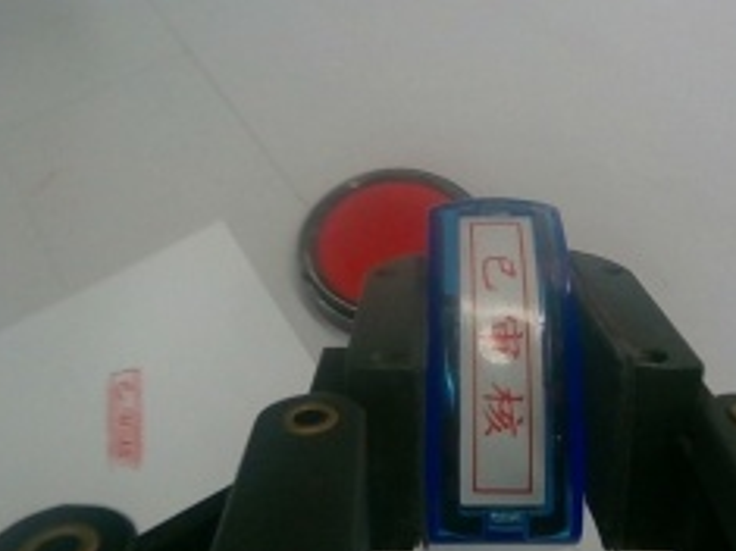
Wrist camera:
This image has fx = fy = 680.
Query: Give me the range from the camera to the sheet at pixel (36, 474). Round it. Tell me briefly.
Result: 22 centimeters, roughly.
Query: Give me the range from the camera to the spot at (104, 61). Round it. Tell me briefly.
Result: 33 centimeters, roughly.
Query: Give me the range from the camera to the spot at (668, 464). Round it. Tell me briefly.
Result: 7 centimeters, roughly.
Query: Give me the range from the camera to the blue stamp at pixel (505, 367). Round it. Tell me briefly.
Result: 8 centimeters, roughly.
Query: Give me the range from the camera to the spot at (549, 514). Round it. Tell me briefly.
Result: 8 centimeters, roughly.
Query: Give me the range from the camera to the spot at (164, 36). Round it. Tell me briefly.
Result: 34 centimeters, roughly.
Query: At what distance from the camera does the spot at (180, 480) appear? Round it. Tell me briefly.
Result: Depth: 22 centimeters.
